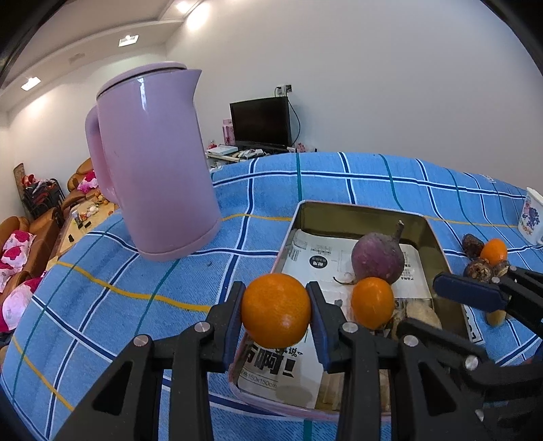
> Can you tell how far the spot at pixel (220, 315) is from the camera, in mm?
86 millimetres
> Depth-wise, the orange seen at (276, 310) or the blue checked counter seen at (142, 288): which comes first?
the orange
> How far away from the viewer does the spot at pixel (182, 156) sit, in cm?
20 centimetres
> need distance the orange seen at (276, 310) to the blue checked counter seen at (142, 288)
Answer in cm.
18 centimetres
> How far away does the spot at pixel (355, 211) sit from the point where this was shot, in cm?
22 centimetres
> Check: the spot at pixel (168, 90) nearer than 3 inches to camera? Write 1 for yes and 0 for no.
0
